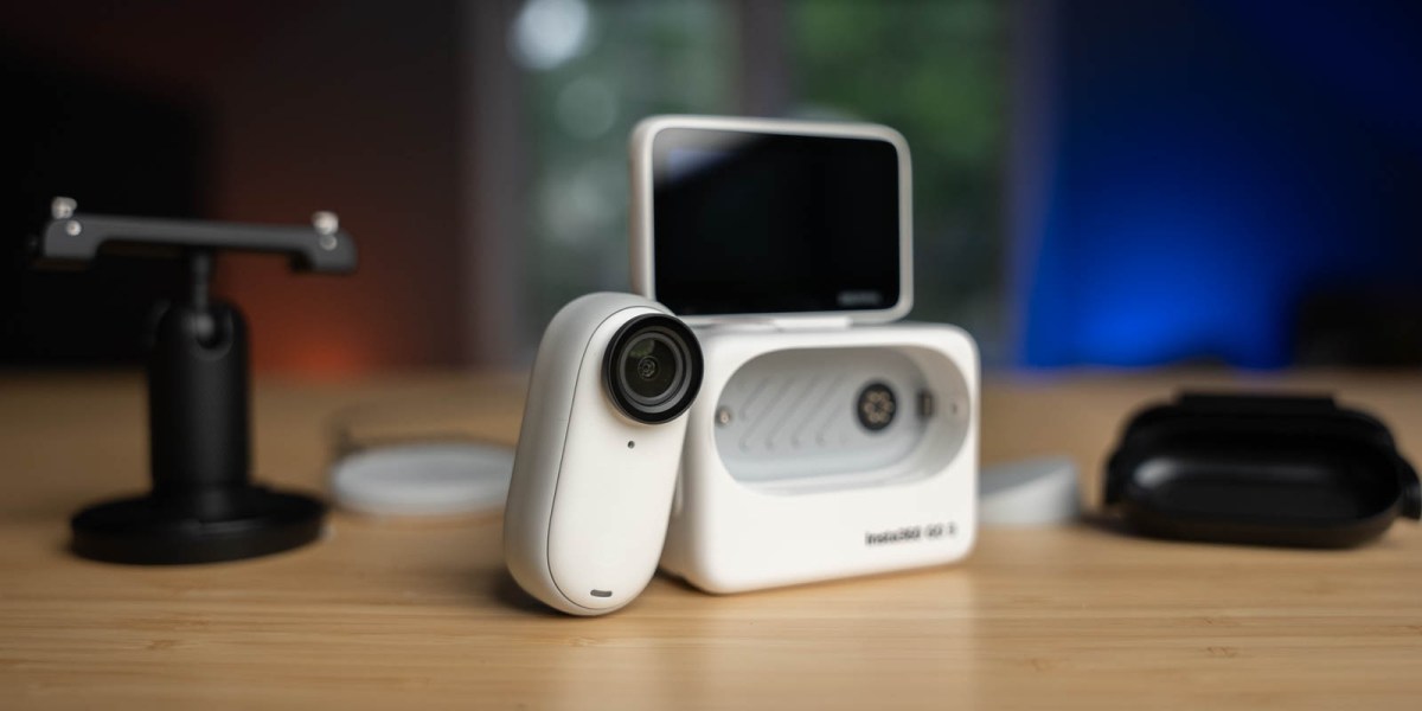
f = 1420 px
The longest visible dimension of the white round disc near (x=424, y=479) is 0.044m.
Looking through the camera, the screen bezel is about 0.276m away.
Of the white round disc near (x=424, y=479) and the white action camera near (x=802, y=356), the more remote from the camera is the white round disc.
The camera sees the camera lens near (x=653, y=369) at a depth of 0.245m.
